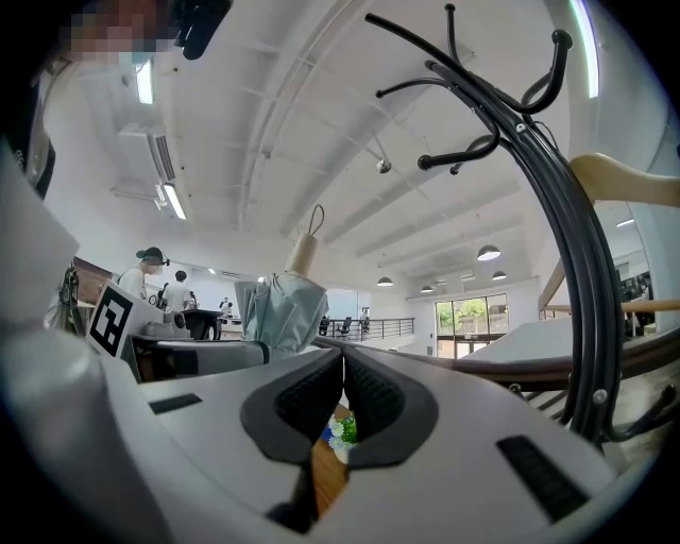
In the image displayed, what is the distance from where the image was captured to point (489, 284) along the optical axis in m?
4.892

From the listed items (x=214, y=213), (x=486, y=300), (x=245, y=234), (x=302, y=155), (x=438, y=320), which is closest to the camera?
(x=302, y=155)

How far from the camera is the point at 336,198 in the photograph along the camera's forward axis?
133.89 inches

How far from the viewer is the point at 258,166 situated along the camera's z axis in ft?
7.264

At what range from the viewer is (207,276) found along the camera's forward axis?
3.981 m

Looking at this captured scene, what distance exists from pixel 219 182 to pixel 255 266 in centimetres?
247.9

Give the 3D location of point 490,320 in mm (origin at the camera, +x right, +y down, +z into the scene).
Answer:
(5723, 1946, 4841)

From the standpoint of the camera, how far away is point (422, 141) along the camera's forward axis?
2022mm

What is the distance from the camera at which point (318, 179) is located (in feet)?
9.450

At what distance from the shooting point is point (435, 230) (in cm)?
415.9

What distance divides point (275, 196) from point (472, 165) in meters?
3.976

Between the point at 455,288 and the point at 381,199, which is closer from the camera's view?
the point at 381,199

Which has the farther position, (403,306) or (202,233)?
(403,306)

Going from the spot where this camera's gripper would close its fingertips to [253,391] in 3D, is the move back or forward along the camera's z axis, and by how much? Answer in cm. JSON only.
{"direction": "back", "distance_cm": 5.9}

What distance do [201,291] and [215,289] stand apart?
427mm

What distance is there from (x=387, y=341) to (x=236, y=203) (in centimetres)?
642.6

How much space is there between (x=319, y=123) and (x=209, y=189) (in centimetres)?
251.7

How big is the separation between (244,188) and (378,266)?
504.9cm

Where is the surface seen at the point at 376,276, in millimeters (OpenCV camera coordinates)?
(1282, 242, 6161)

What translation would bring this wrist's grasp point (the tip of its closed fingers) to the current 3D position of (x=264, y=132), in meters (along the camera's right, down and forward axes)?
(-1.076, -1.937, 1.547)

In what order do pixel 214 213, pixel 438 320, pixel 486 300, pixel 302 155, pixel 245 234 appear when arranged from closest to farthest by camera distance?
pixel 302 155, pixel 214 213, pixel 245 234, pixel 486 300, pixel 438 320

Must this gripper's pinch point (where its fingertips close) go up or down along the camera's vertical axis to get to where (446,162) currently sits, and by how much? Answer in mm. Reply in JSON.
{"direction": "up", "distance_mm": 189}

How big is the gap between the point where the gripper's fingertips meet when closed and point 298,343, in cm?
5.2

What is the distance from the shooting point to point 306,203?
11.546 feet

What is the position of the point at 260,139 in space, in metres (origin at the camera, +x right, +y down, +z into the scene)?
(-1.179, -1.865, 1.765)

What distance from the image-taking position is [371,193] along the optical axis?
10.721ft

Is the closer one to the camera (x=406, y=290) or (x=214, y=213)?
(x=214, y=213)
